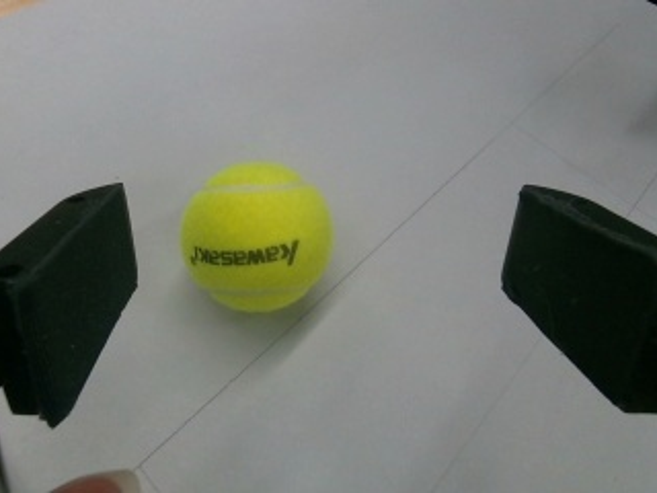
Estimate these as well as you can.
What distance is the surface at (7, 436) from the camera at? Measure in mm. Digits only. 168
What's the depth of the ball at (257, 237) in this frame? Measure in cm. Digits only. 16.9
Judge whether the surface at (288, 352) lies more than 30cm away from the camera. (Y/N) N
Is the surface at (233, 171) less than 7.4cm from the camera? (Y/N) N
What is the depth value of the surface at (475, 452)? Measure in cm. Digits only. 20.3
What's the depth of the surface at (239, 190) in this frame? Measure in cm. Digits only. 17.3
